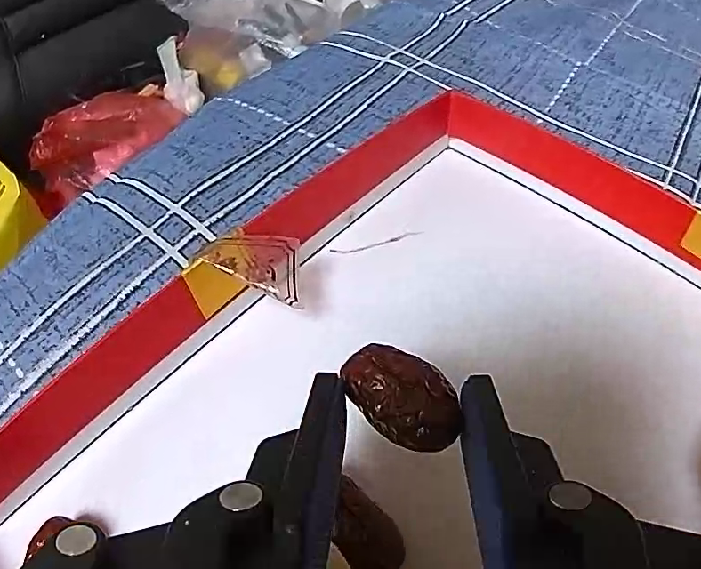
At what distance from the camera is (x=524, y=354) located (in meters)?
0.17

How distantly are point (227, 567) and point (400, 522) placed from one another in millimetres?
80

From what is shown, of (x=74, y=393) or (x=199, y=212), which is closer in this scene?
(x=74, y=393)

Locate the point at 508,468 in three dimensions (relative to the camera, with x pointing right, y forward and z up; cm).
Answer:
(2.6, 8.6, -3.1)

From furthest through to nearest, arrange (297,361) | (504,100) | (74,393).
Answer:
(504,100), (297,361), (74,393)

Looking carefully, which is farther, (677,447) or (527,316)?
(527,316)

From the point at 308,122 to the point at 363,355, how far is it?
14.9 cm

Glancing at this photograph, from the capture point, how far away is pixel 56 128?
0.58 meters

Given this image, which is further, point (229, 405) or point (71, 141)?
point (71, 141)

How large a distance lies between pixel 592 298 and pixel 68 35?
0.91 metres

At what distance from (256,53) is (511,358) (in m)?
0.65

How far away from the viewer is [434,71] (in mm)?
265

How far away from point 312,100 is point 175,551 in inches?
8.72

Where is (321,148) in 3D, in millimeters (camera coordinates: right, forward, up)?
(-13, 227, 57)

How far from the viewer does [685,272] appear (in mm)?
178

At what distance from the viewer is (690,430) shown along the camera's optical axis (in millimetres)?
144

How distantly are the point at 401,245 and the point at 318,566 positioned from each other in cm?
13.5

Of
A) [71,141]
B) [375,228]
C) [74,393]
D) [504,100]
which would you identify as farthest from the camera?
[71,141]

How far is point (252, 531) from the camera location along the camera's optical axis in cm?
7.6

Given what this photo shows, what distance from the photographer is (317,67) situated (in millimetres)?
271

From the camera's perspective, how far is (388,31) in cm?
29.0

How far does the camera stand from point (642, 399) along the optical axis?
153mm

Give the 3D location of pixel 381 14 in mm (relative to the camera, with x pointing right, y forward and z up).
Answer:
(17, 305, 164)
